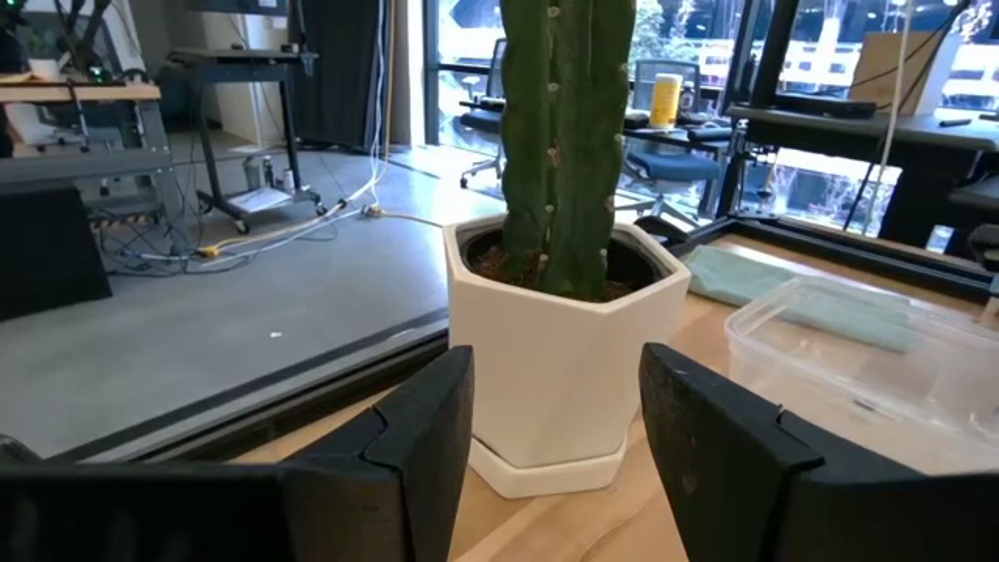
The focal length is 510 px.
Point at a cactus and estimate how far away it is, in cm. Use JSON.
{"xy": [567, 33], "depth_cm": 22.0}
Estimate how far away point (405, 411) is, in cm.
7.6
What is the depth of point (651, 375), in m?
0.096
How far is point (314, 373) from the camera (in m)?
0.382
